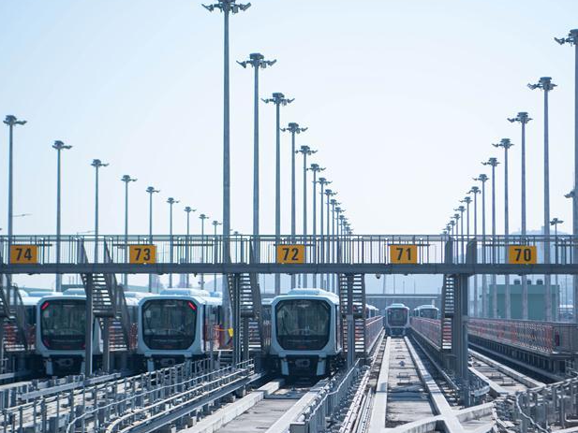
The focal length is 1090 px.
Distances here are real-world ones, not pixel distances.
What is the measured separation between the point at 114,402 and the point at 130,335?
986 inches

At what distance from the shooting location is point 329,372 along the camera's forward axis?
4175 centimetres

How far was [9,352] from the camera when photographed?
1738 inches

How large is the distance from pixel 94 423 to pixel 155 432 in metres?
3.37

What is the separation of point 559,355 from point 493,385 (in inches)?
170

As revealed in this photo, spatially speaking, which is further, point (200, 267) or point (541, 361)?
point (541, 361)

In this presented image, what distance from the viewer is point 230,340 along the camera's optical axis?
4981 centimetres

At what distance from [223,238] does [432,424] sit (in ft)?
46.0

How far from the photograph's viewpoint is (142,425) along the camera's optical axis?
20.6 metres

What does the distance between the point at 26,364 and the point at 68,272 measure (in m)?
9.59

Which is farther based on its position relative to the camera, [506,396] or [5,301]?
[5,301]

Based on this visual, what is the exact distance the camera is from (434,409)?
30.1 meters

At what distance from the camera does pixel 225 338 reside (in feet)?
159

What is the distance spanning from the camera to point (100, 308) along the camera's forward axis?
39.2m

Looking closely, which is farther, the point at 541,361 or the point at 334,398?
the point at 541,361

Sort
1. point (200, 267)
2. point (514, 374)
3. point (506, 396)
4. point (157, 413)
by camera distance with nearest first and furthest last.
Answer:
point (157, 413) < point (506, 396) < point (200, 267) < point (514, 374)

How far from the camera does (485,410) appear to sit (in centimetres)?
2789

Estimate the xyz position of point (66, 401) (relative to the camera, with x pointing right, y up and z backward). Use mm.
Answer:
(-6133, -5103, -29916)

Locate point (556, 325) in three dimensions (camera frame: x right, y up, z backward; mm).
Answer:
(10024, -4101, -40574)

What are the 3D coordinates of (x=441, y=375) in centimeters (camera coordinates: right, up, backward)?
(630, -657, -4475)

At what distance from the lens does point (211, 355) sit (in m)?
37.1

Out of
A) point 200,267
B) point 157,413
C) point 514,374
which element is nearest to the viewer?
point 157,413

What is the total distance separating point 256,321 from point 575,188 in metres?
17.0
